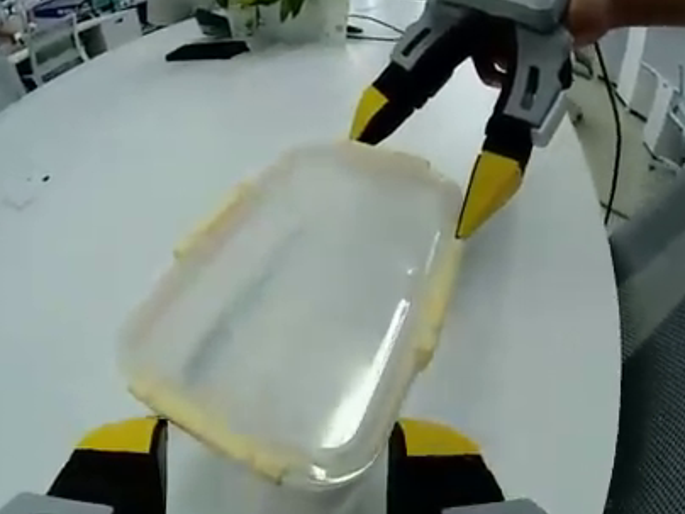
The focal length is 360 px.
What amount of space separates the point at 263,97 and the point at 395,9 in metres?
0.97

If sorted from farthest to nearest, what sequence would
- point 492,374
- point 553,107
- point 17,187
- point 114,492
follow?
1. point 17,187
2. point 492,374
3. point 553,107
4. point 114,492

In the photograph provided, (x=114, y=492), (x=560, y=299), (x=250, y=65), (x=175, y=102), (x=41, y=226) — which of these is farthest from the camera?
(x=250, y=65)

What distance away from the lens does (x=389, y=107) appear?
20.4 centimetres

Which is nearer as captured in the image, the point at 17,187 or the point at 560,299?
the point at 560,299

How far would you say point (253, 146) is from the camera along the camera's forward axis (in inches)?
13.46

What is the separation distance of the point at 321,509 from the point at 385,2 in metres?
1.55

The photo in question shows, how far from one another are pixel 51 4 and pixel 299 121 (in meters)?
5.40

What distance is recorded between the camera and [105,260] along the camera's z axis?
23.0cm

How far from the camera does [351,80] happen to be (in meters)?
0.48

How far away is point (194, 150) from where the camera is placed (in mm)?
337

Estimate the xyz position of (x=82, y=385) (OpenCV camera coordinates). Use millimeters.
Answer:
(-152, 79, 163)

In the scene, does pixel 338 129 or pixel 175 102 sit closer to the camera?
pixel 338 129

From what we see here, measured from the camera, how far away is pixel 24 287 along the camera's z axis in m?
0.20

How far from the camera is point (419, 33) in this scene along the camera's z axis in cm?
18.8

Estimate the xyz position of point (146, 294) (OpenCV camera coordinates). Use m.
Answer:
(-0.129, 0.025, 0.213)

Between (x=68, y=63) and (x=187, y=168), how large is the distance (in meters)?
3.09

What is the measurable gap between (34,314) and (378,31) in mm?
869

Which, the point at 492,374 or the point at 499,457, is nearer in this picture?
the point at 499,457

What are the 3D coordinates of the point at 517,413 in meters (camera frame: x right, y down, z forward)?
(0.105, 0.087, 0.175)

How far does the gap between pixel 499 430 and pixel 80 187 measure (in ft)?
1.36

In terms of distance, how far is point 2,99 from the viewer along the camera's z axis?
1.780ft

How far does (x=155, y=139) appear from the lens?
1.163 feet
